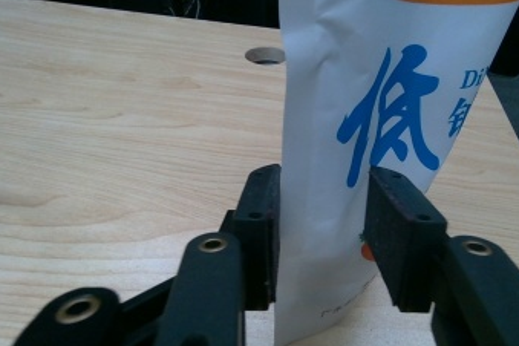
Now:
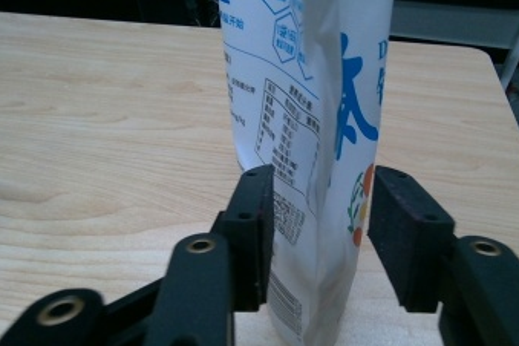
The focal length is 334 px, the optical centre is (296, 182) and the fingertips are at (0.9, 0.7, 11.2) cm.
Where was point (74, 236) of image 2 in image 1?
[79, 244]
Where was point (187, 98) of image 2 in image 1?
[185, 95]
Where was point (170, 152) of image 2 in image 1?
[174, 152]
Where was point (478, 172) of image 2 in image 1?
[483, 176]
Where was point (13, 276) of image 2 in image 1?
[15, 289]
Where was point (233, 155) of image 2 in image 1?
[241, 156]
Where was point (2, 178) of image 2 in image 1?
out of view
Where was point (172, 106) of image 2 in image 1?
[170, 102]
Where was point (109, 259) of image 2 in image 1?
[122, 268]
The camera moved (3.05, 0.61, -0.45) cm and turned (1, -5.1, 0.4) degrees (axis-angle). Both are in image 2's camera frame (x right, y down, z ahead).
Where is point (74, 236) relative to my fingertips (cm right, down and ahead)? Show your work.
Same point in image 1: (79, 244)
Lens distortion: small
With the camera's turn undone = (79, 244) rotated by (-1, 5.1, -0.4) degrees = (119, 248)
Shift in x = 119 - 74 = 45 px
Pixels from centre = 119 - 296 = -177 px
Depth = (focal length * move right - pixels from centre * move ahead) / shift = (334 * 3.05 - (-177) * (-0.45)) / 45 = (1018.7 - 79.65) / 45 = 939.05 / 45 = 20.9 cm
Right of the camera: about -14.1 cm
Down from the camera: about 3.5 cm
From the fingertips = (right, down, depth) - fingertips = (-14.1, 3.5, 20.9) - (0.9, 0.7, 11.2) = (-15.0, 2.8, 9.7) cm
Would closing now pinch that exact spot? no
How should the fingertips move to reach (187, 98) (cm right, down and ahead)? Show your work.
Same point in image 1: (185, 95)
Lens distortion: small
With the camera's turn undone = (185, 95) rotated by (-1, 5.1, -0.4) degrees = (217, 104)
Shift in x = 217 - 187 = 30 px
Pixels from centre = 217 - 296 = -79 px
Depth = (focal length * move right - pixels from centre * move ahead) / shift = (334 * 3.05 - (-79) * (-0.45)) / 30 = (1018.7 - 35.55) / 30 = 983.15 / 30 = 32.8 cm
Right of the camera = (x - centre x) * depth / focal length = (187 - 296) * 32.8 / 334 = -10.7 cm
Down from the camera = (y - centre y) * depth / focal length = (98 - 182) * 32.8 / 334 = -8.2 cm
From the fingertips = (right, down, depth) - fingertips = (-10.7, -8.2, 32.8) - (0.9, 0.7, 11.2) = (-11.6, -8.9, 21.6) cm
Would closing now pinch that exact spot? no
